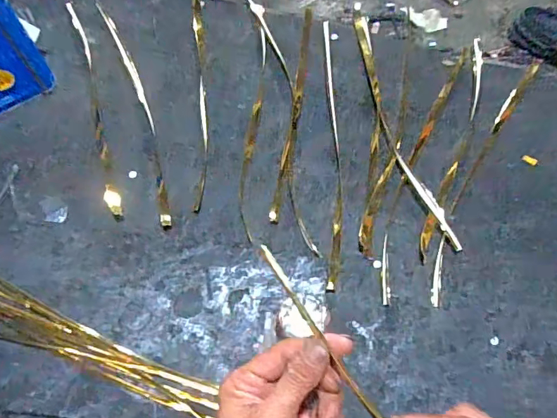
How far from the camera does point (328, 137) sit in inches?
28.50

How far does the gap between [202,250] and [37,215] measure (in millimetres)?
235

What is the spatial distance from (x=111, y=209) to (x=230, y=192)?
171 mm

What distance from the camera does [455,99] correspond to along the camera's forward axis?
28.78 inches

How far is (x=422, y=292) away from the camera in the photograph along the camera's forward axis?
2.010 feet

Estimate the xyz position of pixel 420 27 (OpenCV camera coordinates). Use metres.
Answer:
(0.270, -0.344, 0.843)

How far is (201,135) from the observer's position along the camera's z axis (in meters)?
0.724

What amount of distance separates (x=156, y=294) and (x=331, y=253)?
9.64 inches

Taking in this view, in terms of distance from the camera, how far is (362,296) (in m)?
0.613

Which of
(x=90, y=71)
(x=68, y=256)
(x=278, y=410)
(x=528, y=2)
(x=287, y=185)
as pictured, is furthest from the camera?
(x=528, y=2)

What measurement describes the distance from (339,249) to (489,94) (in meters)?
0.371

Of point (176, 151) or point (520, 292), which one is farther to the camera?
point (176, 151)

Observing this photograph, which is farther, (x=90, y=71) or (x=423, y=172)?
(x=90, y=71)

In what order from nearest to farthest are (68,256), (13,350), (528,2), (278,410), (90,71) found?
(278,410) < (13,350) < (68,256) < (90,71) < (528,2)

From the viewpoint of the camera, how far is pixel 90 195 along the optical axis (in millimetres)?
675

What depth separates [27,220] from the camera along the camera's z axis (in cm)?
63.5

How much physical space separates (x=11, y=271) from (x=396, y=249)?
0.515 m

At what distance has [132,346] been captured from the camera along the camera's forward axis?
578 millimetres

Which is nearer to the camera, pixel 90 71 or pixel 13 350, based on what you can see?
pixel 13 350

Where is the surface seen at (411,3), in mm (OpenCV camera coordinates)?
(263, -404, 873)

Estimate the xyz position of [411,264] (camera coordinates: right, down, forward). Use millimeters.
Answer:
(186, 77, 626)

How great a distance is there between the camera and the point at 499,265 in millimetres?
622

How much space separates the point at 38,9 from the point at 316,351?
0.859 meters
